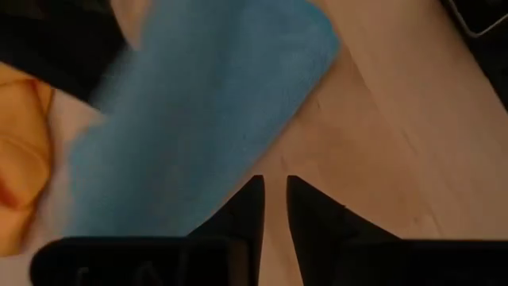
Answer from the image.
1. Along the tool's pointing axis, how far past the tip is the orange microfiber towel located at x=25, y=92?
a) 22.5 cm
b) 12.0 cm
b)
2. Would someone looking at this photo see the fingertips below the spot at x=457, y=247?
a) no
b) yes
a)
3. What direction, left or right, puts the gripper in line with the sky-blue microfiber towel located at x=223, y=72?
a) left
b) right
a)
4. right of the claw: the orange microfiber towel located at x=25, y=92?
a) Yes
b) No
b)
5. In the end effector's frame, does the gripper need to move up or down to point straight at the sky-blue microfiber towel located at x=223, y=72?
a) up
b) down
a)
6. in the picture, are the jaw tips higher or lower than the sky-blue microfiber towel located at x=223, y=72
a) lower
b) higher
a)
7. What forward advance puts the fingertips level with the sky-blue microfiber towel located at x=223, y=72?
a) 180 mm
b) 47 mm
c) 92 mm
c)
